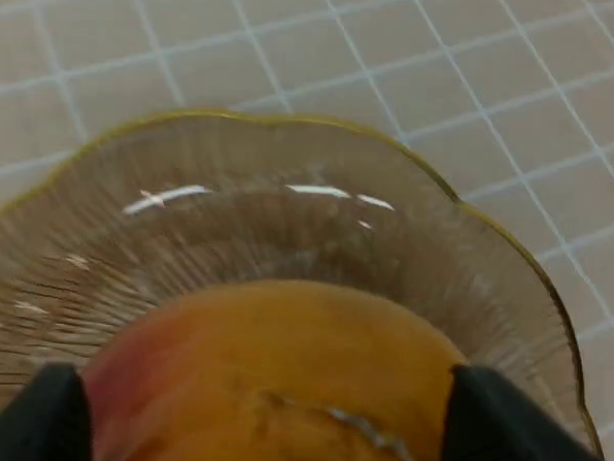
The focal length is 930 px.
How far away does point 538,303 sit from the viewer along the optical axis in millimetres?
372

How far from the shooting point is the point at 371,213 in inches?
15.50

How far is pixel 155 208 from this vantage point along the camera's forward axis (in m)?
0.36

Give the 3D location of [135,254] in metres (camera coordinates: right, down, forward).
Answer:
(-0.066, 0.009, 0.357)

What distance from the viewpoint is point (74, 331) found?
346mm

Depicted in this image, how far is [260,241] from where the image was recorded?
0.38m

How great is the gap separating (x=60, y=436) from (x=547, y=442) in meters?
0.05

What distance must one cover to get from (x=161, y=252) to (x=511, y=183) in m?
0.17

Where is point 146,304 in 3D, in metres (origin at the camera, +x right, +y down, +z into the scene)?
(-0.062, 0.029, 0.359)

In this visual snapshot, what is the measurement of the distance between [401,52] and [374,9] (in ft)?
0.09

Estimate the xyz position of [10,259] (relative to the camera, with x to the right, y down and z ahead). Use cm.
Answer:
(-10.6, 1.0, 32.7)

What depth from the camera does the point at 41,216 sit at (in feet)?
1.09

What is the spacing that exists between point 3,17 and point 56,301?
0.14 meters

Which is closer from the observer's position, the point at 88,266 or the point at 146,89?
the point at 88,266

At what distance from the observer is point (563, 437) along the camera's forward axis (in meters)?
0.10

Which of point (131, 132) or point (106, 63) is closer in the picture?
point (131, 132)

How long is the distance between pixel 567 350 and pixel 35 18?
266 mm

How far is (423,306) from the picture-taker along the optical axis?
15.26 inches

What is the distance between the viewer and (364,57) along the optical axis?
1.487ft

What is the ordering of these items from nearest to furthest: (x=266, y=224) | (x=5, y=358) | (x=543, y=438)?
(x=543, y=438)
(x=5, y=358)
(x=266, y=224)

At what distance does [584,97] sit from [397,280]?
163 millimetres

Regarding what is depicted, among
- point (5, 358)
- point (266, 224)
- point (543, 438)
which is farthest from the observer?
point (266, 224)

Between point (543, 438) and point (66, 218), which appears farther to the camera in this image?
point (66, 218)
